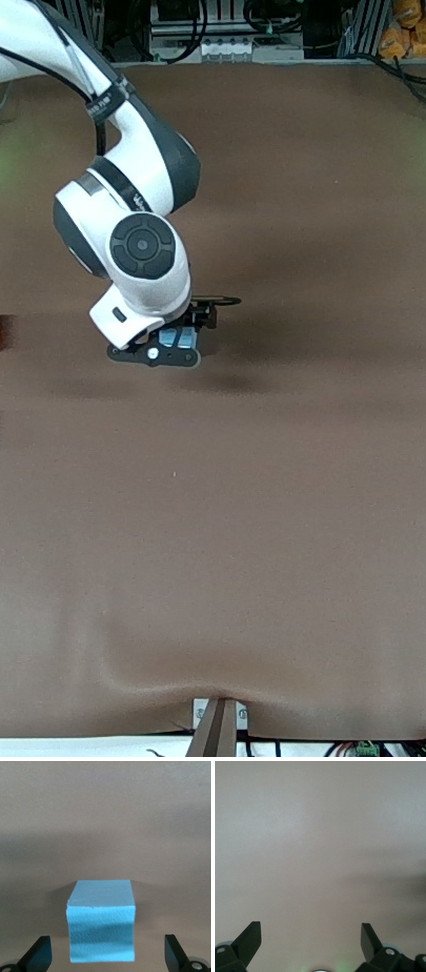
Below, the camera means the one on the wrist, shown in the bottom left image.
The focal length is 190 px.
> Shift needed to aim at the blue block at (102, 919), excluding any forward motion, in mm?
3 millimetres to the left, 22 millimetres up
